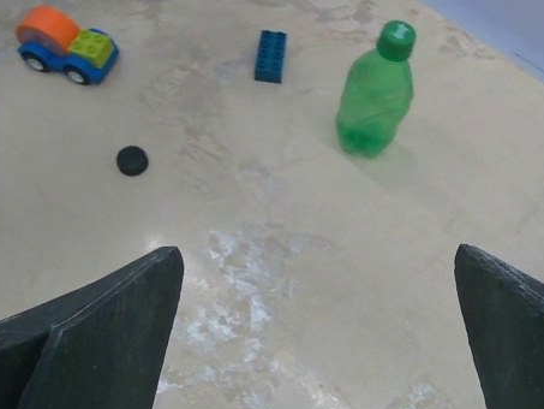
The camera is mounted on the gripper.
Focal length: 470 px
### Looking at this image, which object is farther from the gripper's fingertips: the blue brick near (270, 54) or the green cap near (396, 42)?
blue brick

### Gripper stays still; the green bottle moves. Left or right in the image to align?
left

